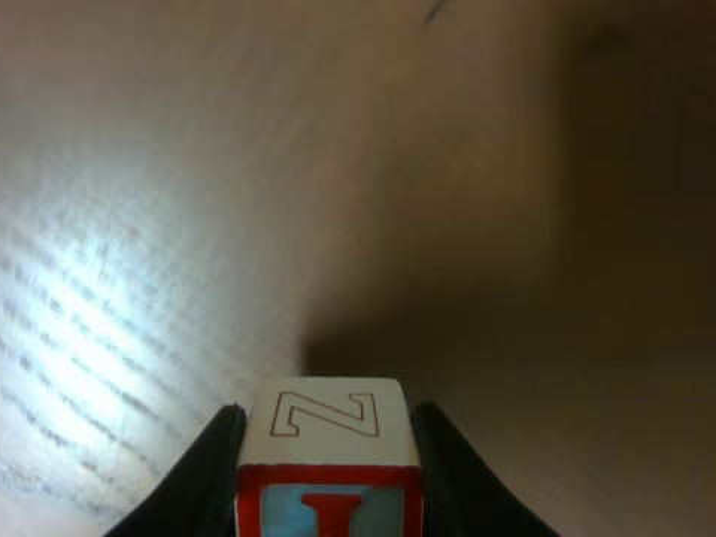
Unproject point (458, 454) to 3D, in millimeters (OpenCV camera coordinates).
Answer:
(15, 29, 76)

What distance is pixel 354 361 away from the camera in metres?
0.12

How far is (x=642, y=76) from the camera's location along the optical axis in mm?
116

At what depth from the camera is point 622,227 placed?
0.398 feet

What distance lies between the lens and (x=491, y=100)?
0.11 metres

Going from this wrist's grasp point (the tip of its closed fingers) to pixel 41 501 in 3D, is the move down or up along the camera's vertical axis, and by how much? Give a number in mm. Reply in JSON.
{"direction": "down", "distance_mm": 28}

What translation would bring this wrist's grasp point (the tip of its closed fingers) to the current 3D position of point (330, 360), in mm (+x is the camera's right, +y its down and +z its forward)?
(1, -11, 27)

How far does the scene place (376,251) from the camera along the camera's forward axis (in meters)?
0.12

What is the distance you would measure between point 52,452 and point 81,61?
9.8 centimetres

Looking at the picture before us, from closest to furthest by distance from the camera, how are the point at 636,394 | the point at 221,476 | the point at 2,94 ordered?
the point at 221,476 < the point at 2,94 < the point at 636,394

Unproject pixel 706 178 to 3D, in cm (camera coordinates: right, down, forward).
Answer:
(8.3, -2.2, 12.1)

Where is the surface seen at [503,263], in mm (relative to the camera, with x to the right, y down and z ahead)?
(35, -1, 121)

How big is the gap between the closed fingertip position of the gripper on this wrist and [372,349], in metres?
0.03

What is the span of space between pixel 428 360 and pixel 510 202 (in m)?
0.04

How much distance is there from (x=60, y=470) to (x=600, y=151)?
6.20 inches

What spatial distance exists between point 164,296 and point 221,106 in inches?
1.86

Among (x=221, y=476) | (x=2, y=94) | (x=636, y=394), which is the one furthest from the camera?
(x=636, y=394)

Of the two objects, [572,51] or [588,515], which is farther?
[588,515]

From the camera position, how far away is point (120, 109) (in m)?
0.11

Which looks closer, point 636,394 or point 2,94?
point 2,94

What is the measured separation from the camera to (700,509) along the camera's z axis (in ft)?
0.45

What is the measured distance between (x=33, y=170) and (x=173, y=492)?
0.09 meters

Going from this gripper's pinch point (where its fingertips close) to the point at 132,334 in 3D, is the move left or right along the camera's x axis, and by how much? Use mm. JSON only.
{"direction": "left", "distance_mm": 49}

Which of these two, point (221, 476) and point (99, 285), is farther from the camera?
point (99, 285)

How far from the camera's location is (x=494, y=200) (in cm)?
11.8

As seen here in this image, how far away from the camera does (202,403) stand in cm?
12.1

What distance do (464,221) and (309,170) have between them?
39 mm
